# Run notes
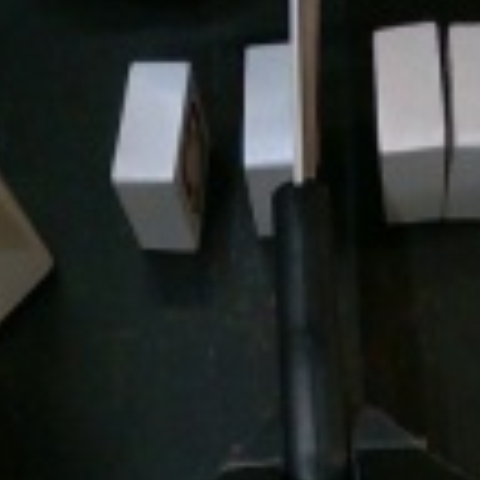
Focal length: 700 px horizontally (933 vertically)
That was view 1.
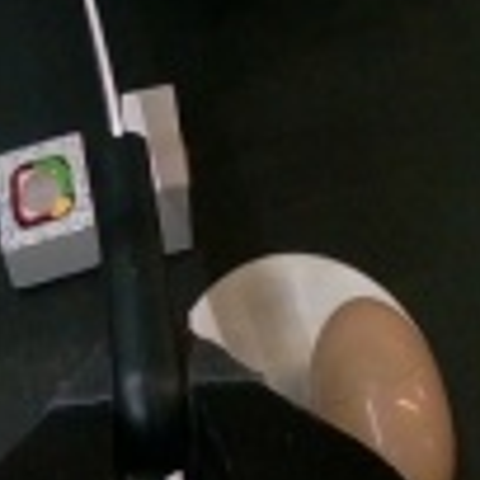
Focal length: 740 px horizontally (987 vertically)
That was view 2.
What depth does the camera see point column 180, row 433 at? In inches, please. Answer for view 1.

9.2

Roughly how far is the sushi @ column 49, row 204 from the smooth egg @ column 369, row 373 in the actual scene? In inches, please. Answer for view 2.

5.0

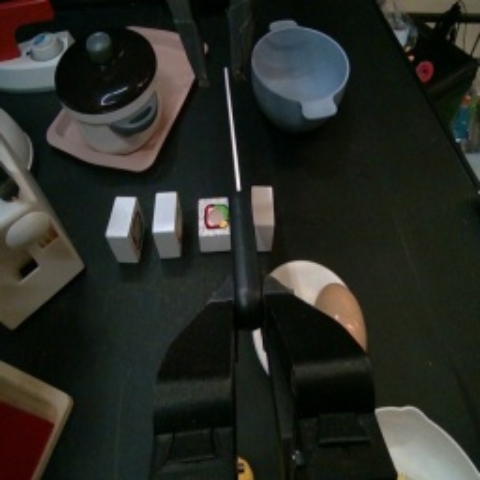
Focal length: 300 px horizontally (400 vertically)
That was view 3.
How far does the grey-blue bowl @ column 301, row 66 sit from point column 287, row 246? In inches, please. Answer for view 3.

8.9

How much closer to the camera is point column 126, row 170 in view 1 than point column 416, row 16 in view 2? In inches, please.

4.5

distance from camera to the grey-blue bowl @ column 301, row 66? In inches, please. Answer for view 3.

16.5

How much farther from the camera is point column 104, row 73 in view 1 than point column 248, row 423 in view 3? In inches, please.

2.5

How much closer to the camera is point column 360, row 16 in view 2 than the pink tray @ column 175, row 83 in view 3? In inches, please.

2.9

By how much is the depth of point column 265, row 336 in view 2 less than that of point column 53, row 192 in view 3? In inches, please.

2.6

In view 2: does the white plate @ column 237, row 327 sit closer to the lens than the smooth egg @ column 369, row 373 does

No.

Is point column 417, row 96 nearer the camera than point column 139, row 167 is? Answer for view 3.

No.

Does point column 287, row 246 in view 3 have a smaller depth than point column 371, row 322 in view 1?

No.

